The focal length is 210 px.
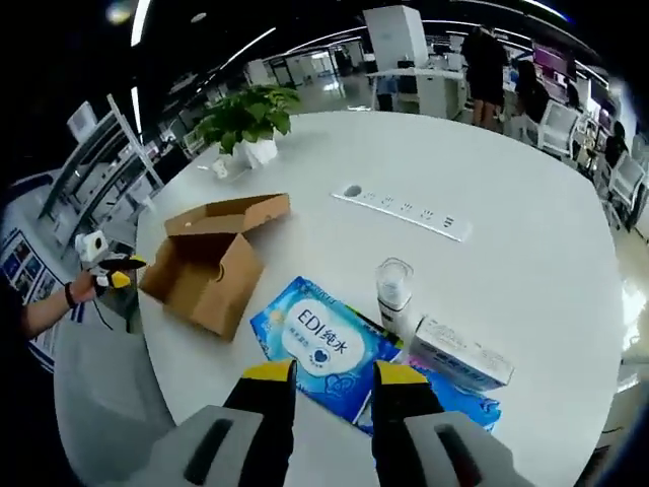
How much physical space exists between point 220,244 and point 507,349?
19.64 inches

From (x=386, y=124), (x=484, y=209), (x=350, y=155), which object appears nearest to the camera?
(x=484, y=209)

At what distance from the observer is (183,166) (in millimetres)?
2031

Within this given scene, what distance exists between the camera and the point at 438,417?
0.053 metres

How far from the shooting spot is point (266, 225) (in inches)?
17.98

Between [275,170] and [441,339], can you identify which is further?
[275,170]

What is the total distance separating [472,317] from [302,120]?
115.4 centimetres

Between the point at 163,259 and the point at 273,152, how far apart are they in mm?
523

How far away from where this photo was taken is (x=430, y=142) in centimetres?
51.8

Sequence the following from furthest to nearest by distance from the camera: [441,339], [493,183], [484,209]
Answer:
[493,183] → [484,209] → [441,339]

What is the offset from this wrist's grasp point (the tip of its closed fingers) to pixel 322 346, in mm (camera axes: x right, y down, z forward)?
(-23, 43, 105)

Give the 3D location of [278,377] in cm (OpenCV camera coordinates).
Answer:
(-2.5, 5.4, 8.5)

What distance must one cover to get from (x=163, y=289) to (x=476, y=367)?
0.614 m

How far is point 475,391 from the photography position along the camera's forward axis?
0.174m

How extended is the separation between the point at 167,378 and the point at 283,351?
0.974 feet

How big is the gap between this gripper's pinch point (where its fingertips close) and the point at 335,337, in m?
0.114

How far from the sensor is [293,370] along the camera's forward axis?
94 mm

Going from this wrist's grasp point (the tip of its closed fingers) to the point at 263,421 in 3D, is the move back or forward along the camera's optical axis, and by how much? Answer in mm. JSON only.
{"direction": "back", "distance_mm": 72}

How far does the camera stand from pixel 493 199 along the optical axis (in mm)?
339

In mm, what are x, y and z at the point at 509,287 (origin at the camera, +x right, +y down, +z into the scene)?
(261, 40, 236)

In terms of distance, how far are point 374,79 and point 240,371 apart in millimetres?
4159

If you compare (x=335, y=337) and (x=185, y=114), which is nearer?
(x=335, y=337)

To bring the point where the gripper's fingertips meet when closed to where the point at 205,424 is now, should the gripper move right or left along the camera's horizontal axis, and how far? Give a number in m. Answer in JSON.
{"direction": "left", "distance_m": 0.054}

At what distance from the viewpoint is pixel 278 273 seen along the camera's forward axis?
36.4 centimetres

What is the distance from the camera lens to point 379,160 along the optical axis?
1.656ft

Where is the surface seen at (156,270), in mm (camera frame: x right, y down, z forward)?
(-428, 23, 389)

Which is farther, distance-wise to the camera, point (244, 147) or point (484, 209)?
point (244, 147)
